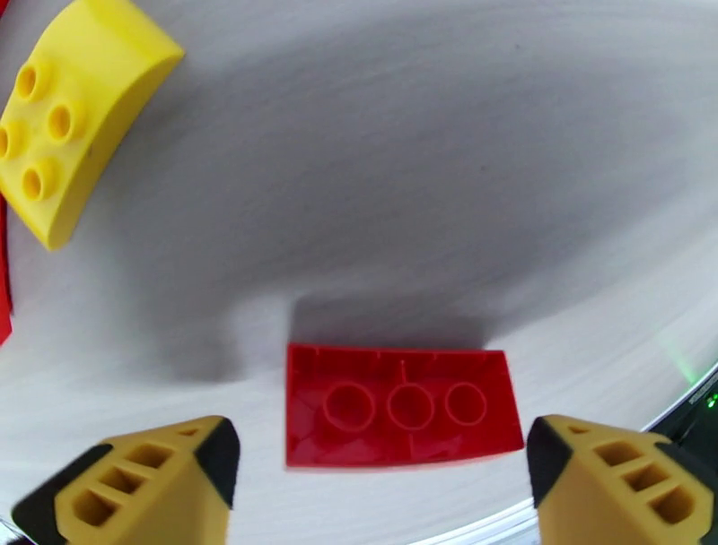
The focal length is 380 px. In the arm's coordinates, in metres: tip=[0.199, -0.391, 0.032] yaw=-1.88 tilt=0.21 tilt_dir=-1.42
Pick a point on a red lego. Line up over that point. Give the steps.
Red lego: at (364, 407)
Where the gripper would land: (379, 449)
Error right in the image ≈ -0.003 m
Error up in the image ≈ 0.013 m
Image right, in the arm's axes = (cos(yaw), sin(yaw)) = (cos(-1.88), sin(-1.88)) = (-0.304, -0.953)
Image up, in the arm's axes = (-sin(yaw), cos(yaw)) = (0.953, -0.304)
Move = error right × image right + error up × image up = -0.003 × (-0.304, -0.953) + 0.013 × (0.953, -0.304) = (0.013, -0.001) m
Target = tip + move = (0.199, -0.391) + (0.013, -0.001) = (0.212, -0.392) m
Length of the move = √(0.013² + (-0.001)²) = 0.013 m
Already lined up (within 0.02 m)? 0.013 < 0.02, so yes
